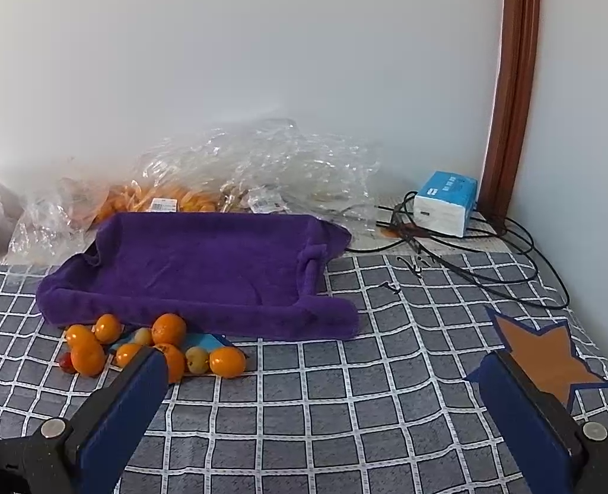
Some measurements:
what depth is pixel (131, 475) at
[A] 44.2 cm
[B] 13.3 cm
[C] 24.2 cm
C
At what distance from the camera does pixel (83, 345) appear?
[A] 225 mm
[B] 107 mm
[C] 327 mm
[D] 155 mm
C
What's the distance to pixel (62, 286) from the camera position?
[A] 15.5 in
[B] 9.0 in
A
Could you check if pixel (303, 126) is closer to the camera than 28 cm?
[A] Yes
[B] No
B
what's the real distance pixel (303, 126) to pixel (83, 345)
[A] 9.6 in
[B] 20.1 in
B
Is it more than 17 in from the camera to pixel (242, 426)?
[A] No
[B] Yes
A
